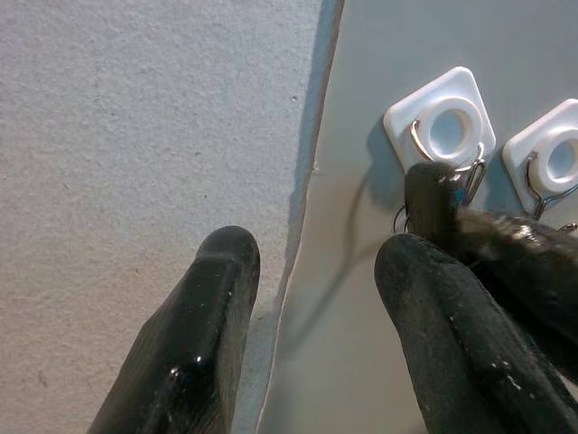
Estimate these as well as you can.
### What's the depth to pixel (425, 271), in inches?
Pixel (425, 271) sits about 3.0 inches away.

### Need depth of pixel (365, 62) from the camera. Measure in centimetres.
I'd say 14.8 centimetres.

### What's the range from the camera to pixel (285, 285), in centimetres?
Looks like 16.9 centimetres.

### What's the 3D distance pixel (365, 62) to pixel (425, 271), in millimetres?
Close to 103 millimetres.

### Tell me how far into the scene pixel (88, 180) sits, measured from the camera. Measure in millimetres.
It's about 143 millimetres away.

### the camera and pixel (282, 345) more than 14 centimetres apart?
Yes

